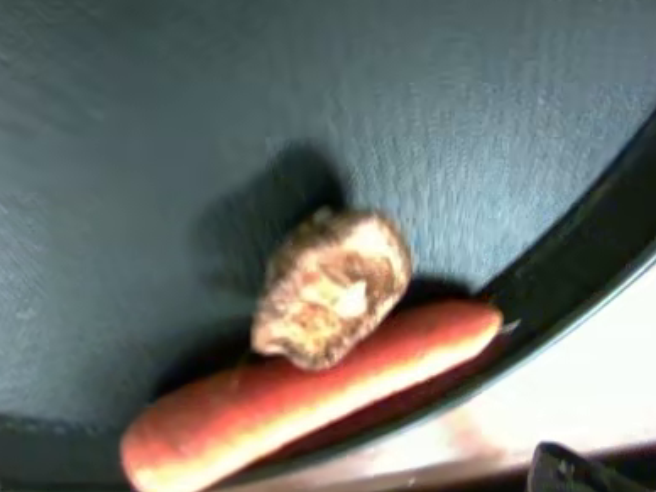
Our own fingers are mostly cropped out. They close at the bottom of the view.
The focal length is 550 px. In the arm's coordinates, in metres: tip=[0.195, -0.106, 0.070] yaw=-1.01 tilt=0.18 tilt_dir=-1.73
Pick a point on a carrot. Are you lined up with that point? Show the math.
Carrot: pixel (215, 425)
Spot straight below the gripper: (227, 240)
Error right in the picture ≈ -0.007 m
Error up in the picture ≈ -0.055 m
Picture right, in the arm's axes = (cos(yaw), sin(yaw)) = (cos(-1.01), sin(-1.01)) = (0.532, -0.847)
Picture up, in the arm's axes = (-sin(yaw), cos(yaw)) = (0.847, 0.532)
Move = error right × picture right + error up × picture up = -0.007 × (0.532, -0.847) + (-0.055) × (0.847, 0.532) = (-0.050, -0.023) m
Target = tip + move = (0.195, -0.106) + (-0.050, -0.023) = (0.145, -0.129) m
Length of the move = √((-0.050)² + (-0.023)²) = 0.055 m
Lined up (within 0.02 m)? 0.055 ≥ 0.02, so no
